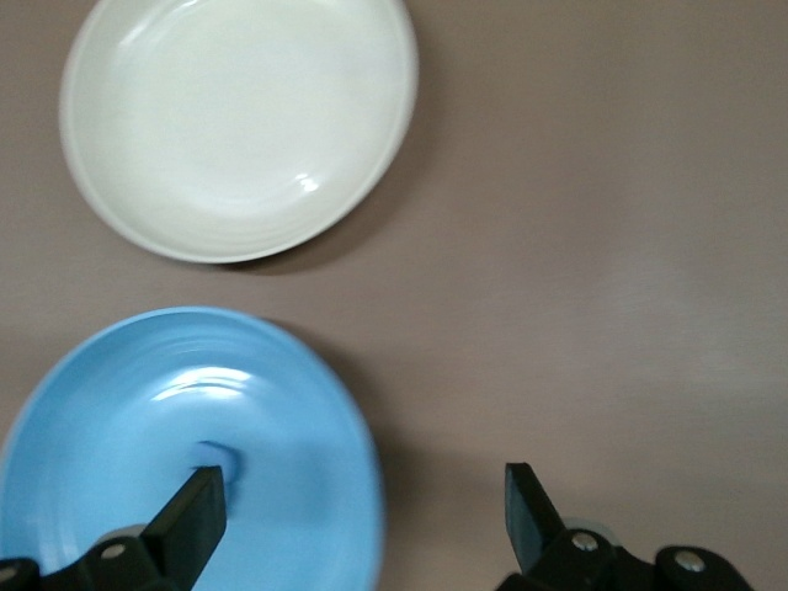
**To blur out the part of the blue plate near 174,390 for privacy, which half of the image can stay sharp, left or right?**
Right.

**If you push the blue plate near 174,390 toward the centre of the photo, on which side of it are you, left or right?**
Left.

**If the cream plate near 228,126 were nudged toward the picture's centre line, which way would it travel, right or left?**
Right.

